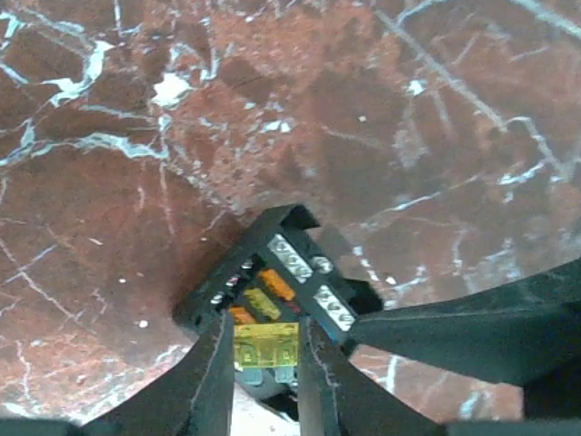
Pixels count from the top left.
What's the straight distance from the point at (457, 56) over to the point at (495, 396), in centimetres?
~25 centimetres
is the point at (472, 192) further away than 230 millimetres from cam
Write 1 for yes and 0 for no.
1
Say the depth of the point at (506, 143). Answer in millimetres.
I'd say 417 millimetres.
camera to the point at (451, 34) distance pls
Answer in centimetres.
Maybe 39 centimetres.
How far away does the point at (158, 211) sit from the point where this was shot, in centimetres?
Roughly 28 centimetres from the viewpoint.
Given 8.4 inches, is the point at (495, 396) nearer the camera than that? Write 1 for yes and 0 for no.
0
